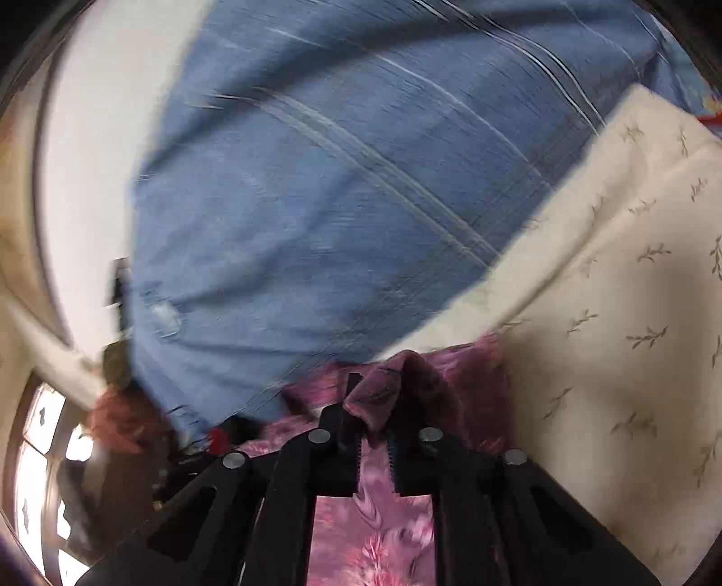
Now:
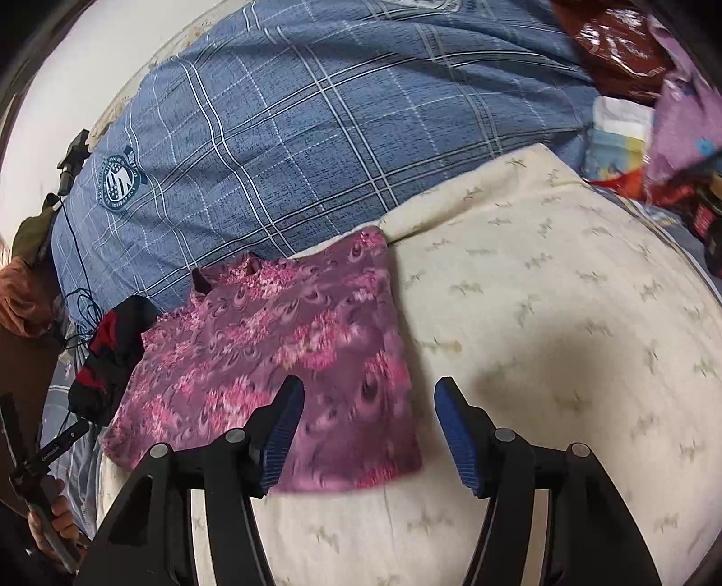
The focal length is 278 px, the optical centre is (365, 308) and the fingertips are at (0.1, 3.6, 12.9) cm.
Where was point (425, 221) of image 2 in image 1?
[546, 275]
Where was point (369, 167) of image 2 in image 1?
[439, 219]
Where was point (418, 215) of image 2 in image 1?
[534, 270]
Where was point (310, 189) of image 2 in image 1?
[374, 277]
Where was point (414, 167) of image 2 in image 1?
[505, 195]
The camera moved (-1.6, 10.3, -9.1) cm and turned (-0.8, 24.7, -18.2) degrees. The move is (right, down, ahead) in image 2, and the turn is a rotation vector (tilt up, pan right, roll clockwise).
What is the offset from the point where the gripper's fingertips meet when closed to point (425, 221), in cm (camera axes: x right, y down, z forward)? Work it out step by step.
Same point in image 1: (546, 275)
Lens distortion: too large to triangulate
Depth ≈ 29.8 cm
Right of the camera ≈ 6.8 cm
Down from the camera ≈ -9.8 cm
Offset = (right, down, depth) - fingertips = (6.8, -9.8, 29.8) - (0.1, 3.6, 12.9) = (6.7, -13.4, 16.9) cm
Between the fingers? no
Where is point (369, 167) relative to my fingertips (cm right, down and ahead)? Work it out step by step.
Same point in image 1: (439, 219)
Lens distortion: too large to triangulate
Depth ≈ 29.5 cm
Right of the camera ≈ 0.4 cm
Down from the camera ≈ -16.5 cm
Offset = (right, down, depth) - fingertips = (0.4, -16.5, 29.5) - (0.1, 3.6, 12.9) = (0.3, -20.1, 16.6) cm
Between the fingers? no
